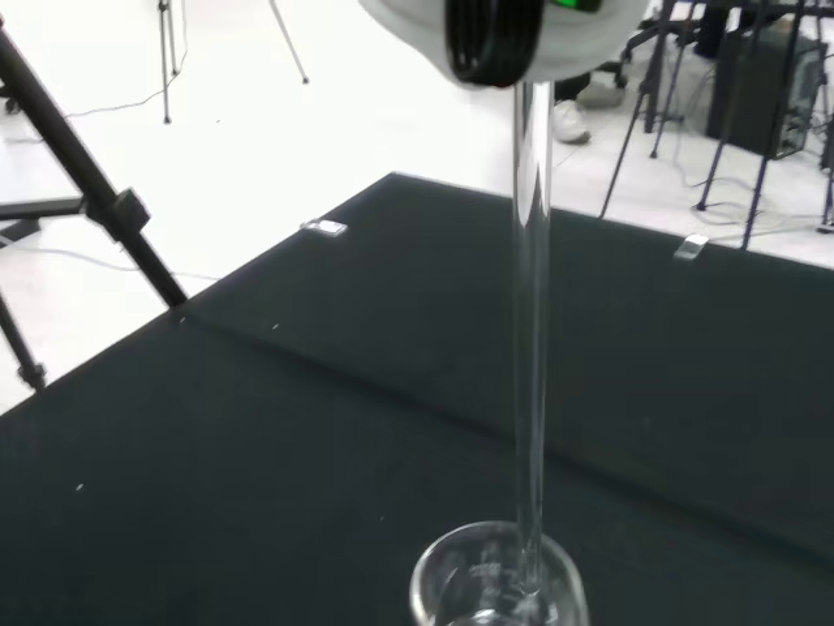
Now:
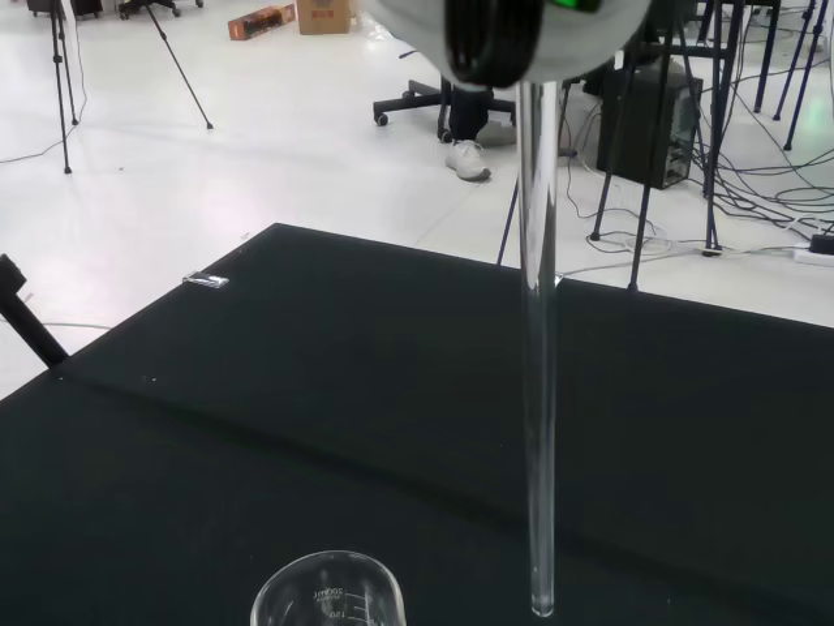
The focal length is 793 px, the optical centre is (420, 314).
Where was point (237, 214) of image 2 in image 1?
[331, 169]
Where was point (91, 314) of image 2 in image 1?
[195, 263]
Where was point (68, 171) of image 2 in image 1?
[168, 121]
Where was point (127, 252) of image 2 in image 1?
[223, 202]
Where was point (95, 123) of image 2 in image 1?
[195, 73]
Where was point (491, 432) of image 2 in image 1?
[634, 404]
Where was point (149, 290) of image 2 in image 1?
[244, 240]
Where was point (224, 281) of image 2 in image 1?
[341, 228]
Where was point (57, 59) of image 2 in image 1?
[162, 7]
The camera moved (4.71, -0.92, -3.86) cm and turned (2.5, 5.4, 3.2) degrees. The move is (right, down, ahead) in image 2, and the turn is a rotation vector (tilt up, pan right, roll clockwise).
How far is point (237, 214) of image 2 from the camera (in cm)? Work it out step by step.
In image 1: (331, 169)
Lens distortion: small
With the camera's turn undone = (331, 169) rotated by (-2.5, -5.4, -3.2) degrees = (248, 210)
Parallax in x = 248 - 237 = 11 px
Pixels from centre = 248 - 420 = -172 px
Depth = (focal length * move right - pixels from centre * move ahead) / parallax = (793 * 4.71 - (-172) * (-3.86)) / 11 = (3735.03 - 663.92) / 11 = 3071.11 / 11 = 279.2 cm
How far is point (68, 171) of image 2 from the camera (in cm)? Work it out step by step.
In image 1: (168, 121)
Lens distortion: small
With the camera's turn undone = (168, 121) rotated by (-2.5, -5.4, -3.2) degrees = (76, 168)
Parallax in x = 76 - 68 = 8 px, too small to triangulate
Depth: about 324.5 cm
